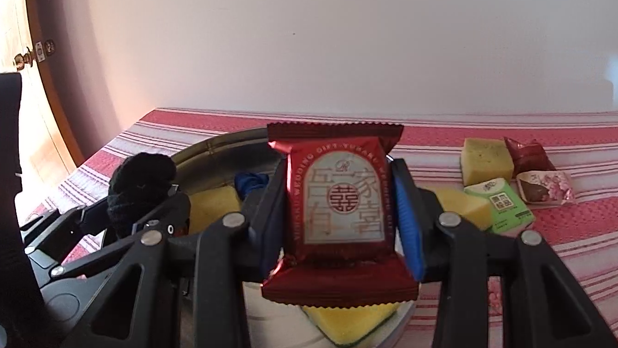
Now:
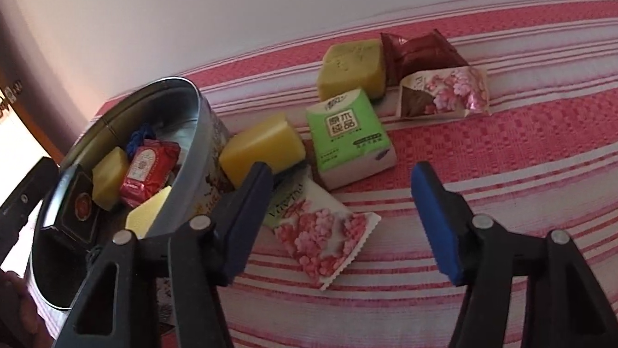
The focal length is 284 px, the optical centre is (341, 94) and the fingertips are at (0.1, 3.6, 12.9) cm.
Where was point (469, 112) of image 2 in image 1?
[564, 201]
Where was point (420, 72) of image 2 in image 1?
[533, 171]
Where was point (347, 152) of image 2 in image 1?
[513, 222]
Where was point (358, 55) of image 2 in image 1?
[494, 151]
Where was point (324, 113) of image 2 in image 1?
[485, 193]
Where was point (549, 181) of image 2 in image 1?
[608, 244]
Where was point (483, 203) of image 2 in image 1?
[578, 255]
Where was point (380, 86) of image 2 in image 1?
[510, 178]
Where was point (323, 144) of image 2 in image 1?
[495, 215]
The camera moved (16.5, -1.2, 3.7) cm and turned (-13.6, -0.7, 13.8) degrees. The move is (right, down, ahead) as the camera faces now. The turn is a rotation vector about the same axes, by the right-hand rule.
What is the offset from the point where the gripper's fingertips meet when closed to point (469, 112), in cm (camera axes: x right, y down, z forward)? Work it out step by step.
In image 1: (564, 201)
Lens distortion: too large to triangulate
Depth ≈ 19.3 cm
Right of the camera ≈ 9.4 cm
Down from the camera ≈ 1.3 cm
Offset = (right, down, depth) - fingertips = (9.4, 1.3, 19.3) - (0.1, 3.6, 12.9) = (9.3, -2.3, 6.4) cm
Is that point where the fingertips would close? no
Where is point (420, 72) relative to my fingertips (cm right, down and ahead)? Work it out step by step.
In image 1: (533, 171)
Lens distortion: too large to triangulate
Depth ≈ 23.0 cm
Right of the camera ≈ 6.6 cm
Down from the camera ≈ -1.8 cm
Offset = (right, down, depth) - fingertips = (6.6, -1.8, 23.0) - (0.1, 3.6, 12.9) = (6.5, -5.4, 10.1) cm
Is that point where the fingertips would close? no
